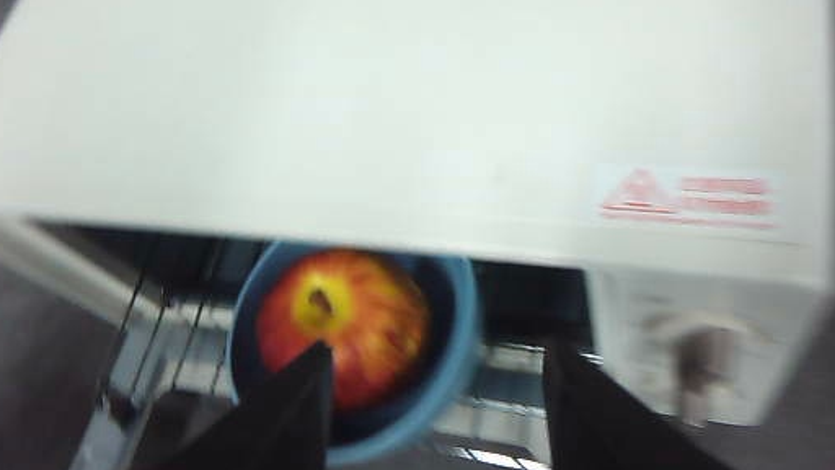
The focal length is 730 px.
lateral correction for the apple near (x=349, y=299) (meters; count right as positive): -0.030
gripper aim correction toward the bowl near (x=364, y=434) (meters; use signs: + is right and up): [-0.026, -0.107]
the apple near (x=349, y=299) offset from the jaw tips along pointing direction (meters): 0.124
the bowl near (x=364, y=434) forward distance from tips along the gripper's axis (meters): 0.111
